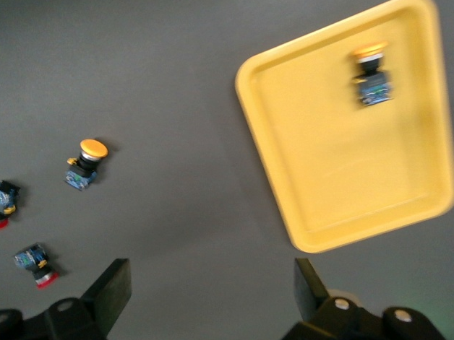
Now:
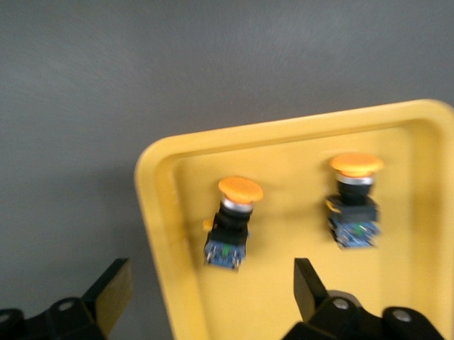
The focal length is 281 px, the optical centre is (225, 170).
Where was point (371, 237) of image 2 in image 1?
[387, 93]
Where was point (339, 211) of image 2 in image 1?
[364, 80]
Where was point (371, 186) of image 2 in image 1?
[381, 58]
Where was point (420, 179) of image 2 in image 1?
[413, 50]
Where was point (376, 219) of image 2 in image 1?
[389, 80]
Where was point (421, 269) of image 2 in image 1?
[423, 112]
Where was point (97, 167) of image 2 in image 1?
[205, 91]
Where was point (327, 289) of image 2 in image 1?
[364, 141]
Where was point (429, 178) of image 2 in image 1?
[418, 47]
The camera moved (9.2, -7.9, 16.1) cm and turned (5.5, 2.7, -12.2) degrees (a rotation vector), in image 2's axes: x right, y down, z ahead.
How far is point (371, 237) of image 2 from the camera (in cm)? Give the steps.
Match in image 1: (387, 93)
Lens distortion: small
With the camera's turn undone = (387, 93) rotated by (-5.5, -2.7, 12.2) degrees = (377, 156)
Shift in y = 156 - 237 = -81 px
Pixels from centre = 156 - 170 = -14 px
Depth = (focal length * move down - pixels from centre * move ahead) / shift = (281 * (-7.9) - (-14) * 16.1) / (-81) = (-2219.9 - (-225.4)) / (-81) = -1994.5 / (-81) = 24.6 cm
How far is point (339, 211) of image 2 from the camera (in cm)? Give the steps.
Match in image 1: (364, 80)
Lens distortion: small
With the camera's turn undone = (364, 80) rotated by (-5.5, -2.7, 12.2) degrees = (358, 139)
Shift in y = 139 - 211 = -72 px
Pixels from centre = 139 - 170 = -31 px
Depth = (focal length * move down - pixels from centre * move ahead) / shift = (281 * (-7.9) - (-31) * 16.1) / (-72) = (-2219.9 - (-499.1)) / (-72) = -1720.8 / (-72) = 23.9 cm
